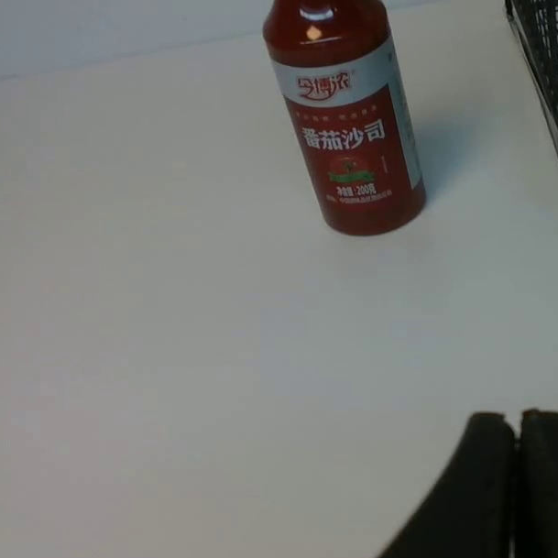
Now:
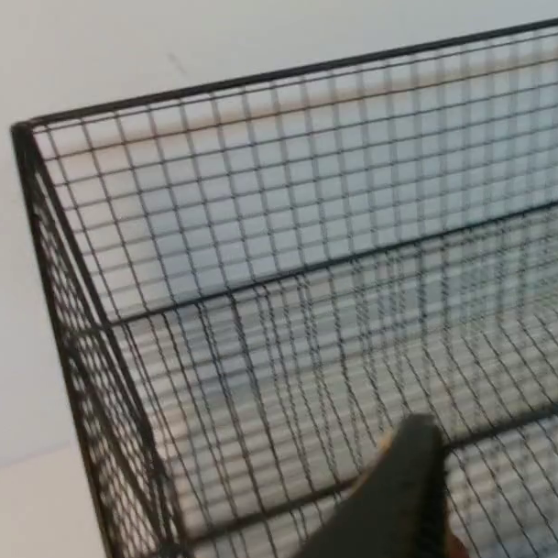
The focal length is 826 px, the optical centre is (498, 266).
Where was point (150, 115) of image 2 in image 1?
out of view
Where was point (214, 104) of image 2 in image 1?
out of view
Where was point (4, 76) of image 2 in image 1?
out of view
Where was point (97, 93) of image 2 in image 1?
out of view
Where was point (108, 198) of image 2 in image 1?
out of view
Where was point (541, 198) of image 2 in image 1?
out of view
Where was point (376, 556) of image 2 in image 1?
on the gripper
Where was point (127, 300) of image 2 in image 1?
out of view
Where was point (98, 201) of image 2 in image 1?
out of view
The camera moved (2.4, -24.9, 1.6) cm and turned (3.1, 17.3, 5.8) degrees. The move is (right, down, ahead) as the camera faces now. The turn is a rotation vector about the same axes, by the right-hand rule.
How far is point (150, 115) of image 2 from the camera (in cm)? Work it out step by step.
Match in image 1: out of view, so can't triangulate
Depth ≈ 39.3 cm
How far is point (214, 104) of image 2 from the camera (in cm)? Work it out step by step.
Match in image 1: out of view, so can't triangulate
Depth ≈ 40.5 cm
